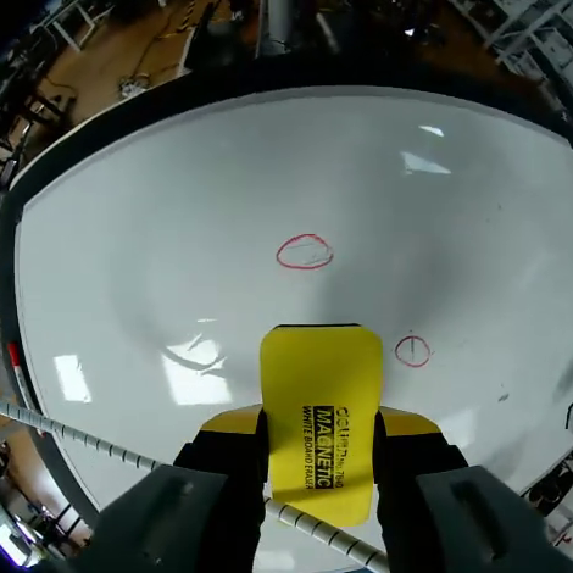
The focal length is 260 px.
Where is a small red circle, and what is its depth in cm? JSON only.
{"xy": [412, 351], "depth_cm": 19.6}
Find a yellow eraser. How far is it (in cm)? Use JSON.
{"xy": [322, 385], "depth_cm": 9.0}
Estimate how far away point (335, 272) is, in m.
0.187
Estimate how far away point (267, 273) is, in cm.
18.2
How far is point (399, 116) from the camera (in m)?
0.186
